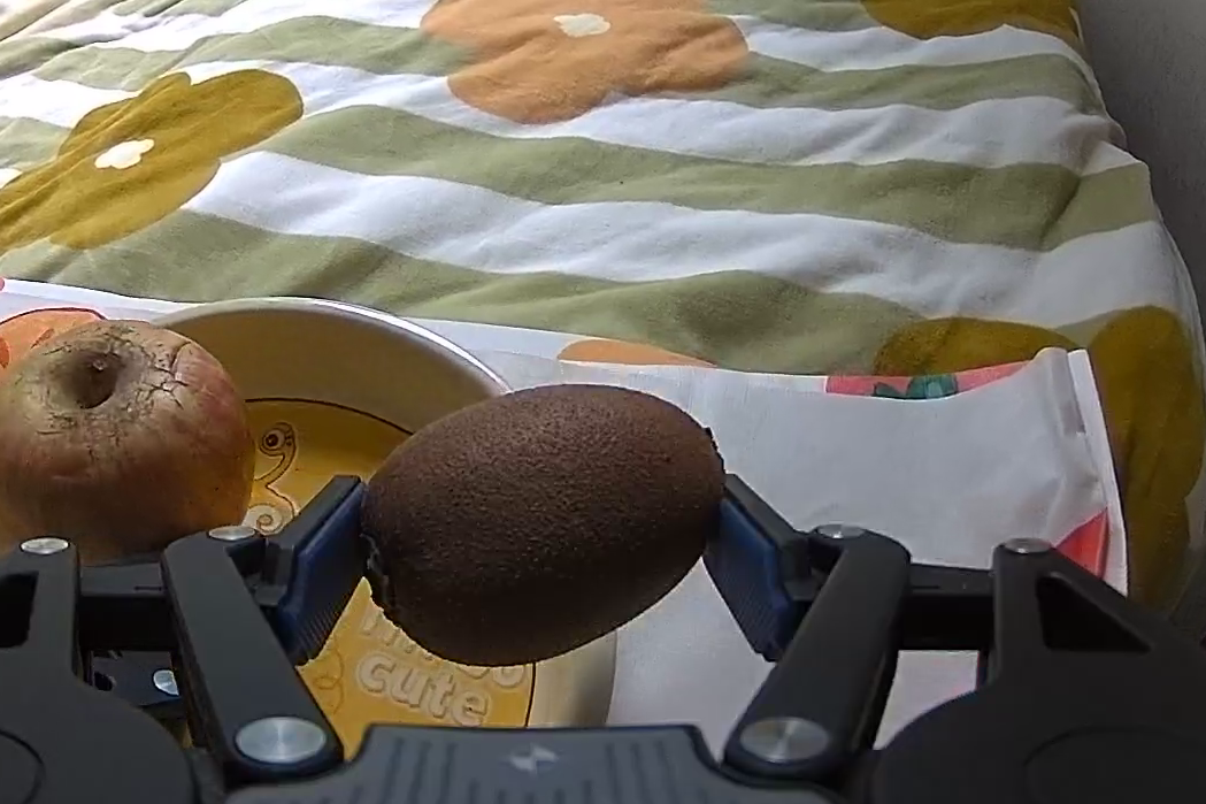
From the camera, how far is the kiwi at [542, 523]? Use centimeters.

Roughly 11.5cm.

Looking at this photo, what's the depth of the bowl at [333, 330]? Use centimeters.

Around 24.4cm.

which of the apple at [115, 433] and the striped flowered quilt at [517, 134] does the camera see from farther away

Farther: the striped flowered quilt

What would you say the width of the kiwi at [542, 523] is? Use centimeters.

I'd estimate 5.6cm.

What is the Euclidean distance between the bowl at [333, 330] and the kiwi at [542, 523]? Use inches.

Straight line: 5.6in.

